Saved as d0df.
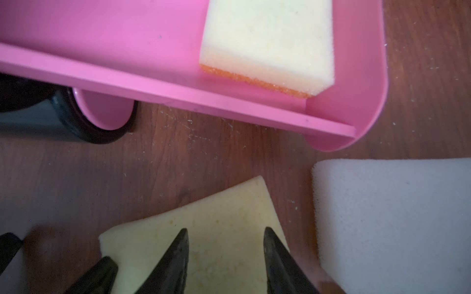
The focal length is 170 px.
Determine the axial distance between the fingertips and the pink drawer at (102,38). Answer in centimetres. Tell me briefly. Estimated 3.3 centimetres.
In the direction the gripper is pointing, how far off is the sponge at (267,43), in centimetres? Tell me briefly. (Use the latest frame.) Estimated 3.4 centimetres.
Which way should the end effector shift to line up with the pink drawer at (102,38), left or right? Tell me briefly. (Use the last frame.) I'm going with left.
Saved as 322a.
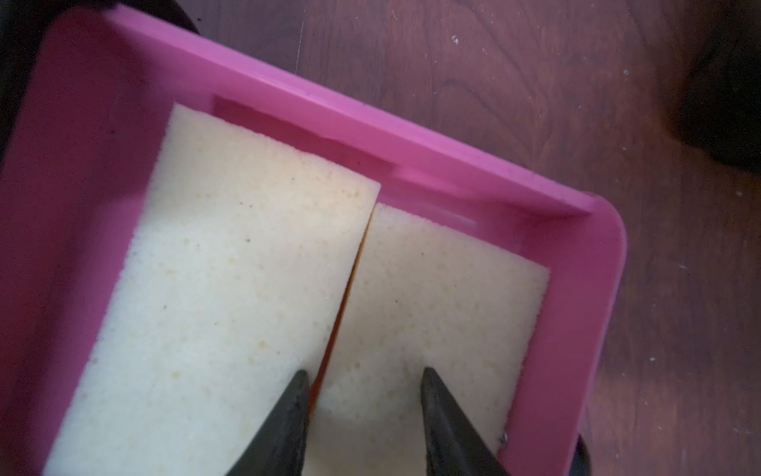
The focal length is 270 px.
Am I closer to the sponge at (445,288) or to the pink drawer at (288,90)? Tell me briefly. The closer one is the sponge.
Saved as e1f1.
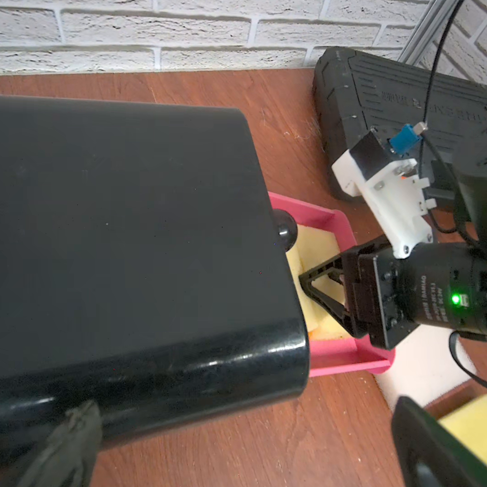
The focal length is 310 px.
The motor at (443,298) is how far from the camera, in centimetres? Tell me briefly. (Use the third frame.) It's about 21.0 centimetres away.
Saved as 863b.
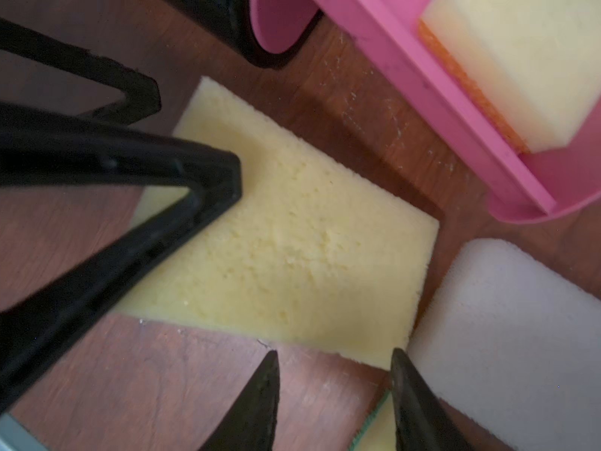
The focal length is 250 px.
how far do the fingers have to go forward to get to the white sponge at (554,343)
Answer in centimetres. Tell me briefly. 1.4 centimetres more.
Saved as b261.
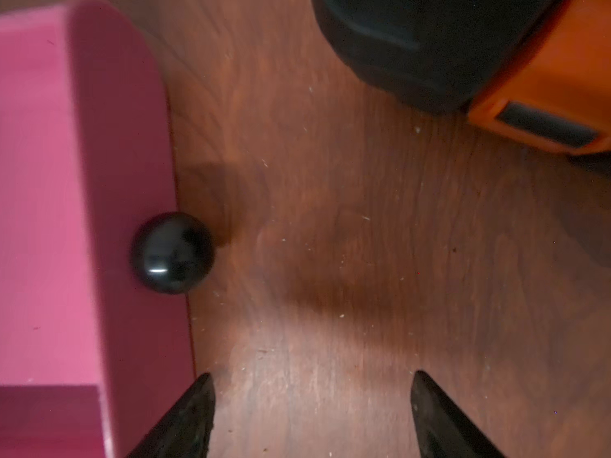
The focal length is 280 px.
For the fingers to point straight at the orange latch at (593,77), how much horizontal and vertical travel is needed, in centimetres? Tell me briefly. Adjust 5.5 centimetres to the right and 8.9 centimetres up.
